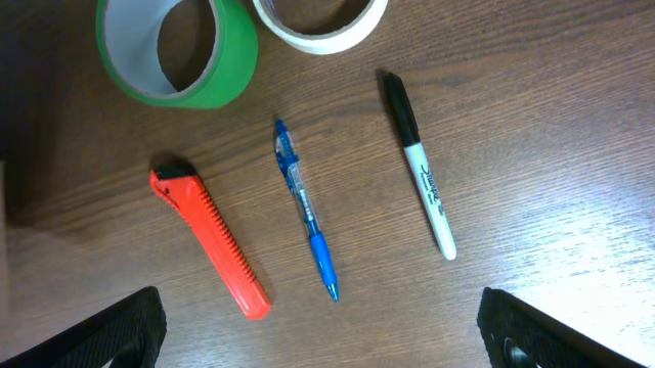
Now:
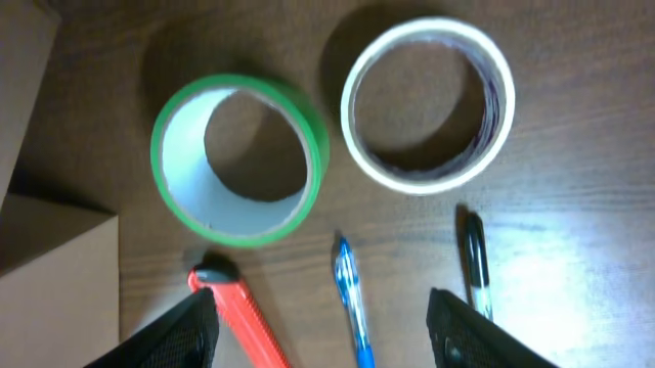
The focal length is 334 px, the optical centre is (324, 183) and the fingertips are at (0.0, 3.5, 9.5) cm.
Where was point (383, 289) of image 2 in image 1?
[325, 170]
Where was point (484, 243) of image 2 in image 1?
[408, 102]
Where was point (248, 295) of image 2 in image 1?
[203, 192]
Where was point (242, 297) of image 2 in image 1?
[196, 191]
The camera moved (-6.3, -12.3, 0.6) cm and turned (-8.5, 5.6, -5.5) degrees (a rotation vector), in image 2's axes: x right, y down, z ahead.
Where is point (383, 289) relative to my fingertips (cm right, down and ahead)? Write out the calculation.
Match in image 1: (325, 170)
Lens distortion: small
Without the rotation = (325, 170) rotated by (8.5, -5.6, 5.5) degrees = (296, 118)
Disparity in y = 118 − 289 = -171 px
Pixels from centre = 118 − 183 = -65 px
Depth = (focal length × move down − pixels from centre × move ahead) / disparity = (334 × (-12.3) − (-65) × 0.6) / (-171) = (-4108.2 − (-39)) / (-171) = -4069.2 / (-171) = 23.8 cm
Right of the camera = (x − centre x) × depth / focal length = (383 − 324) × 23.8 / 334 = 4.2 cm
Down from the camera = (y − centre y) × depth / focal length = (289 − 183) × 23.8 / 334 = 7.6 cm
Offset = (right, down, depth) − fingertips = (4.2, 7.6, 23.8) − (0.0, 3.5, 9.5) = (4.2, 4.1, 14.3) cm
Between the fingers? no
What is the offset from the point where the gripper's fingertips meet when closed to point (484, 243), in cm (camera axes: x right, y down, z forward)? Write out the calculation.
Match in image 1: (408, 102)
Lens distortion: small
Without the rotation = (408, 102) rotated by (8.5, -5.6, 5.5) degrees = (387, 57)
Disparity in y = 57 − 243 = -186 px
Pixels from centre = 57 − 183 = -126 px
Depth = (focal length × move down − pixels from centre × move ahead) / disparity = (334 × (-12.3) − (-126) × 0.6) / (-186) = (-4108.2 − (-75.6)) / (-186) = -4032.6 / (-186) = 21.7 cm
Right of the camera = (x − centre x) × depth / focal length = (484 − 324) × 21.7 / 334 = 10.4 cm
Down from the camera = (y − centre y) × depth / focal length = (243 − 183) × 21.7 / 334 = 3.9 cm
Offset = (right, down, depth) − fingertips = (10.4, 3.9, 21.7) − (0.0, 3.5, 9.5) = (10.4, 0.4, 12.2) cm
Between the fingers? no
